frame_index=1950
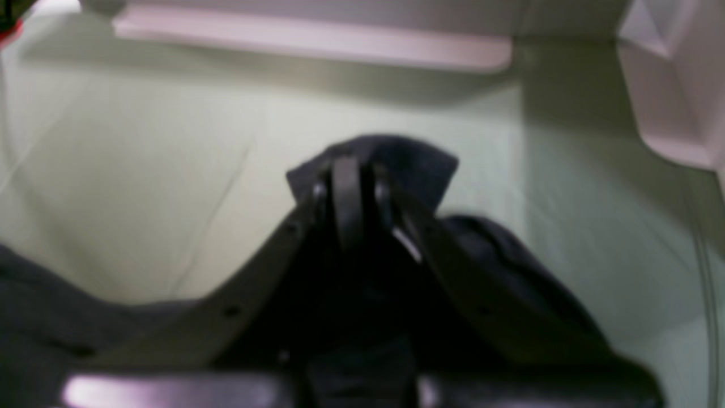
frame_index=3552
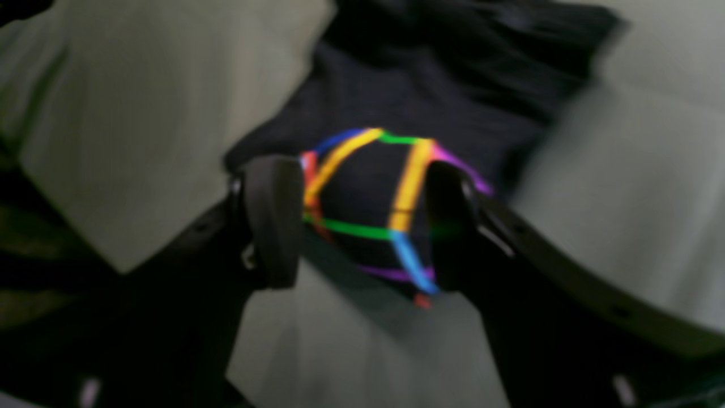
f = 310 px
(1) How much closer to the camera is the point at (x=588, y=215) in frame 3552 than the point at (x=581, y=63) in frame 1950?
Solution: 5 in
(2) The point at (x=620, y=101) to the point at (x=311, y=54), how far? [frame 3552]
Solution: 9 in
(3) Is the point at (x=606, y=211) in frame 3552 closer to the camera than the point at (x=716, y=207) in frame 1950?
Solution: yes
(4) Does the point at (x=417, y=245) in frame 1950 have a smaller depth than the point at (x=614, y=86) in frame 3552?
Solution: yes
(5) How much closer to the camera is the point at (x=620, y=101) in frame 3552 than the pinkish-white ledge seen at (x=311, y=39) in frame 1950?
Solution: 7 in
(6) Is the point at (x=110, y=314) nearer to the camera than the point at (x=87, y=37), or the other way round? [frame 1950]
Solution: the point at (x=110, y=314)
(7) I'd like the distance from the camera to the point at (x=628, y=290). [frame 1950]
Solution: 9 in
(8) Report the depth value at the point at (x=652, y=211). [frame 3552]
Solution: 8 in
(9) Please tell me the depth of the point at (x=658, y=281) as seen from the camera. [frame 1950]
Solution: 9 in
